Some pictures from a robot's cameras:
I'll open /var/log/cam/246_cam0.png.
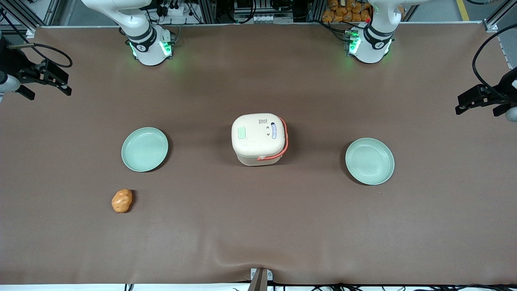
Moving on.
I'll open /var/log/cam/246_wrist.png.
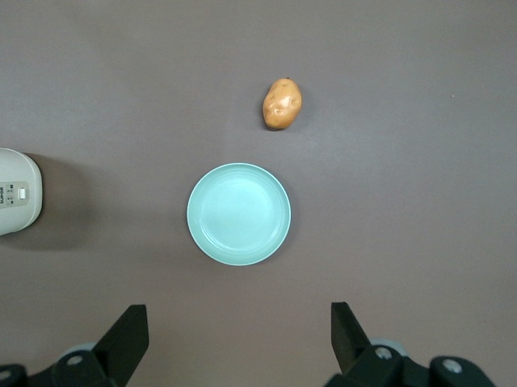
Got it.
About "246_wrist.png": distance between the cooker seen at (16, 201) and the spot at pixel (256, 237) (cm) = 43
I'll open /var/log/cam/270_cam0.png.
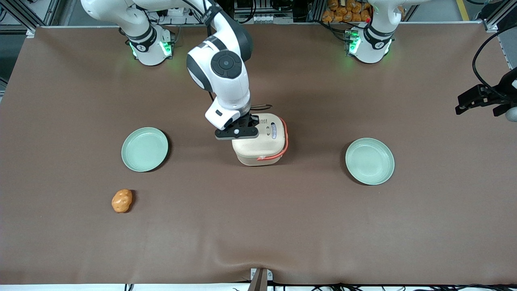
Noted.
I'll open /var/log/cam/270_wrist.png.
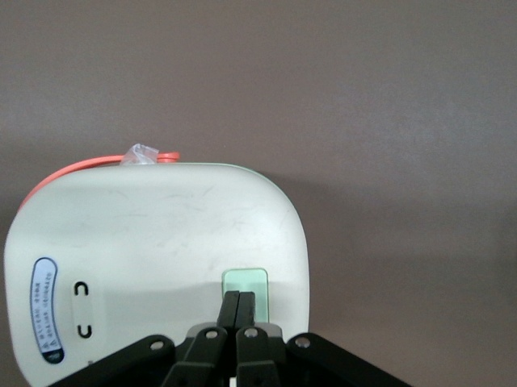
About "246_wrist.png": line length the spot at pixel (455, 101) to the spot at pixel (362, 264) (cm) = 37
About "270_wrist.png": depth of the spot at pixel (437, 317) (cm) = 37
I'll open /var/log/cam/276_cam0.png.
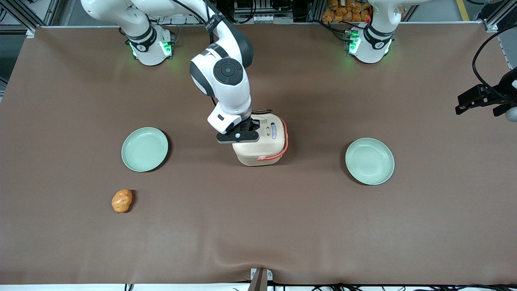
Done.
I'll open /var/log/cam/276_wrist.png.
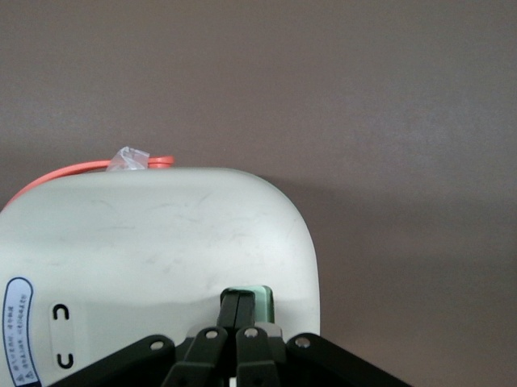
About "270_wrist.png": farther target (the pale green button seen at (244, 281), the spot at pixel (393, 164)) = spot at pixel (393, 164)
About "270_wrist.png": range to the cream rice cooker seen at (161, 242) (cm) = 17
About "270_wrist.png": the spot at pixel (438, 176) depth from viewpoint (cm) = 35
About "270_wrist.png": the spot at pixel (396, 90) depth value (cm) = 35
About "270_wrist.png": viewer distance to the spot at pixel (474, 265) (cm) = 36
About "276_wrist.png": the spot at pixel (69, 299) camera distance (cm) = 15
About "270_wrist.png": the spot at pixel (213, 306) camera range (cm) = 18
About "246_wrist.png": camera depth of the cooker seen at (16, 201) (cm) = 54
